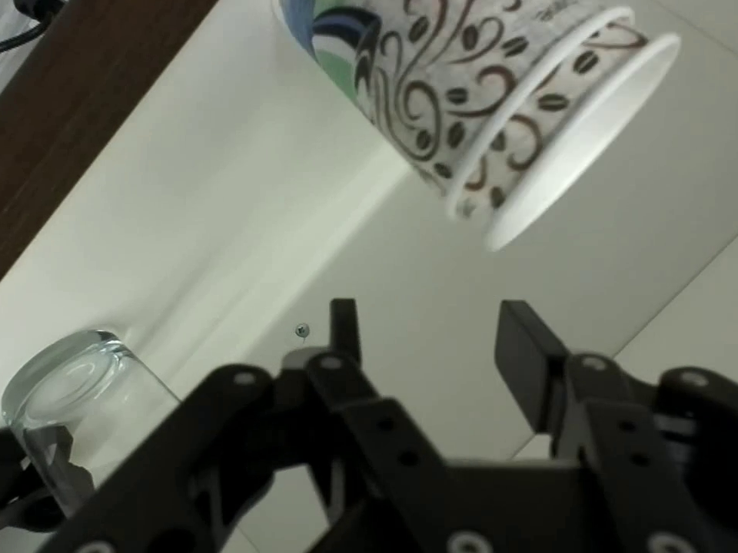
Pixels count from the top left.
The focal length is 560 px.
Depth-wise, of the surface at (469,31) and the surface at (314,137), the nearer is the surface at (469,31).
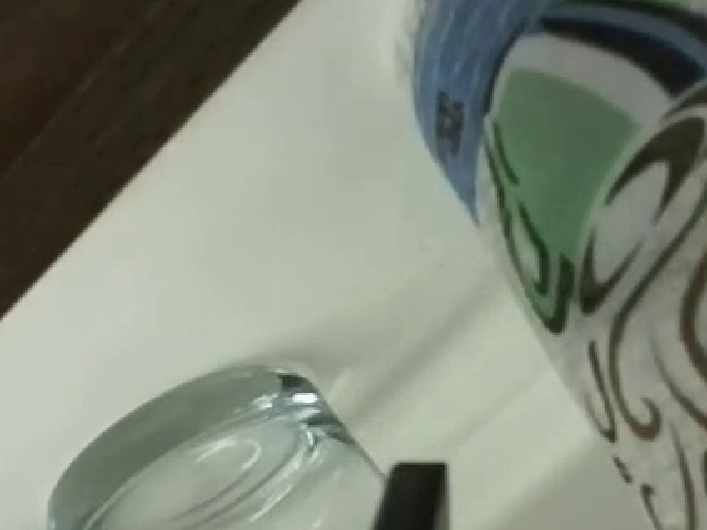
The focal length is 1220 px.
Depth-wise, of the surface at (242,434) and the surface at (262,234), the nearer is the surface at (262,234).
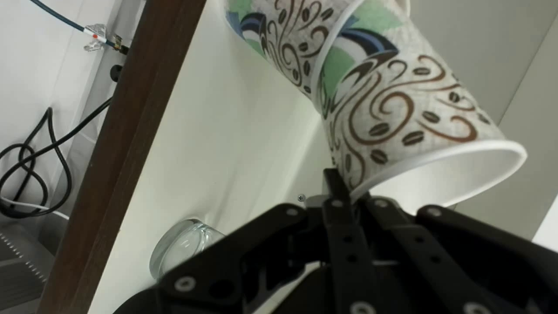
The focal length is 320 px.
Depth-wise, of the surface at (194,23) and the surface at (493,91), the nearer is the surface at (194,23).
